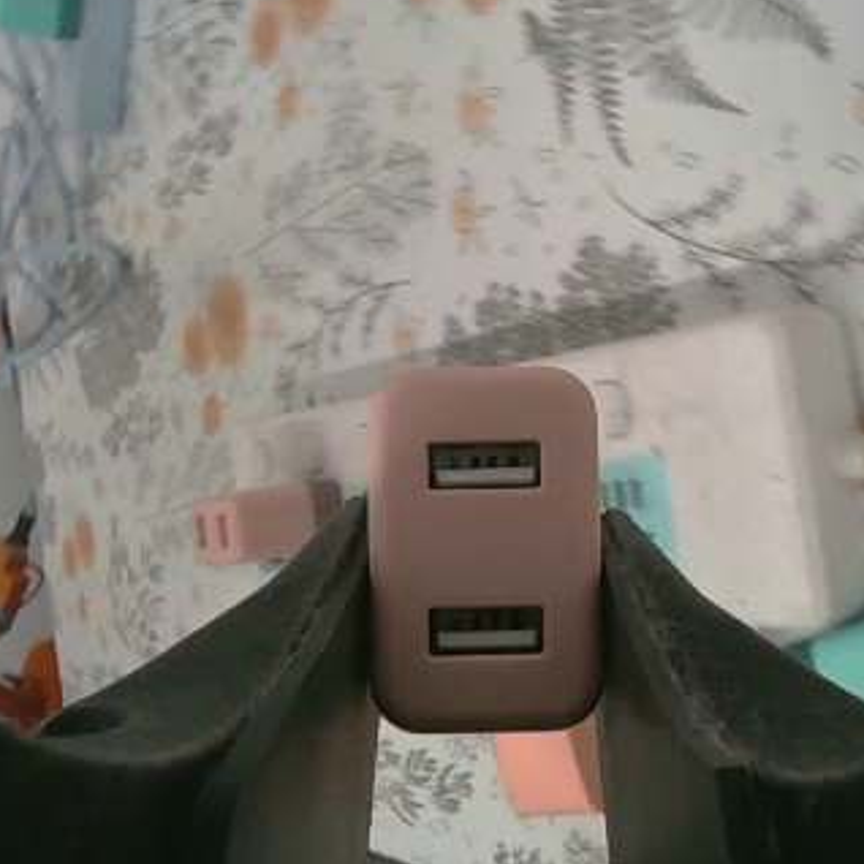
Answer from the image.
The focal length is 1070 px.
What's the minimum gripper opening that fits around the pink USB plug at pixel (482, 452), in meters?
0.024
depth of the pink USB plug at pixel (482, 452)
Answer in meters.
0.116
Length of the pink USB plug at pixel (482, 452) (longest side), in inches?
1.5
